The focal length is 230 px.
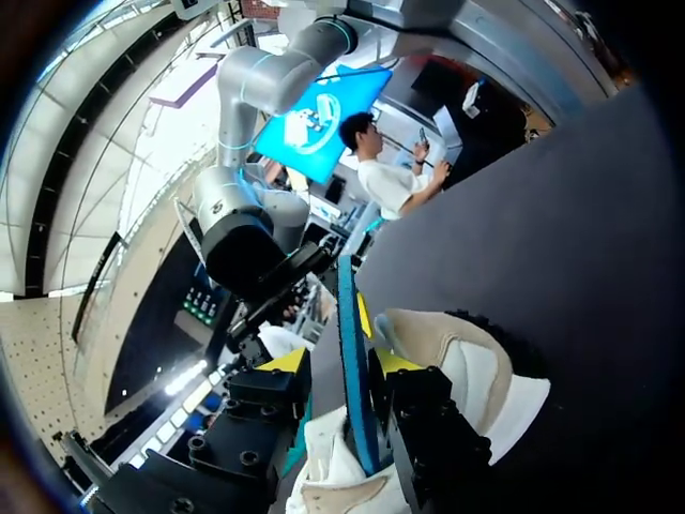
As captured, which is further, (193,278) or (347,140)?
(193,278)

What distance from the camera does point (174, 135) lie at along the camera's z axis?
3175mm

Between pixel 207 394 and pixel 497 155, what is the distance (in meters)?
6.580

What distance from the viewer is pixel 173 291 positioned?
4663 millimetres

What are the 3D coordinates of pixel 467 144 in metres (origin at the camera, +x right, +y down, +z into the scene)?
(0.642, -0.599, 0.903)

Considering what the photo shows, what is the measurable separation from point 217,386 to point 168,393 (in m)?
1.469

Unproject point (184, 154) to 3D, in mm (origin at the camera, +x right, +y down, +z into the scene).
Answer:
(-3503, -2417, 3782)

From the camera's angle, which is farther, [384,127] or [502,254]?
[384,127]

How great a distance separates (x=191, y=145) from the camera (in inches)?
147.78

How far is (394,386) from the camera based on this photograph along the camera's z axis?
7.2 centimetres

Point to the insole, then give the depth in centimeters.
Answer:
(354, 353), 8.4 centimeters

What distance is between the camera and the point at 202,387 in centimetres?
427.1

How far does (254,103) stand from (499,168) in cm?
45.5

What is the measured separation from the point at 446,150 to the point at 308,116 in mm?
986

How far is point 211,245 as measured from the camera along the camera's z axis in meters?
0.169

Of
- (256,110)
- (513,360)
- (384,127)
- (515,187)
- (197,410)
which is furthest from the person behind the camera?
(197,410)

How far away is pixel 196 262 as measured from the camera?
4.986 metres

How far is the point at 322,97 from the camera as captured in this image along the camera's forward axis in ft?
4.338
